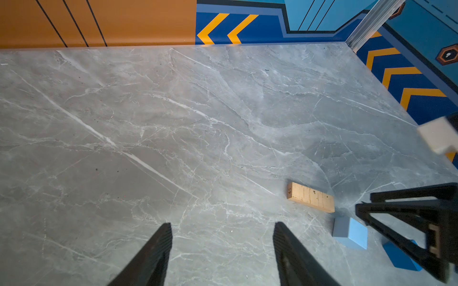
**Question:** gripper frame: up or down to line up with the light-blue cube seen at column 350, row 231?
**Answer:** down

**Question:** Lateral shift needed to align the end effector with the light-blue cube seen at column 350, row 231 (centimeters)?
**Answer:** right 18.8 cm

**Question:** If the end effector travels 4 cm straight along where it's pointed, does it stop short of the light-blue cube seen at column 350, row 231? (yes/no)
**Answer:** yes

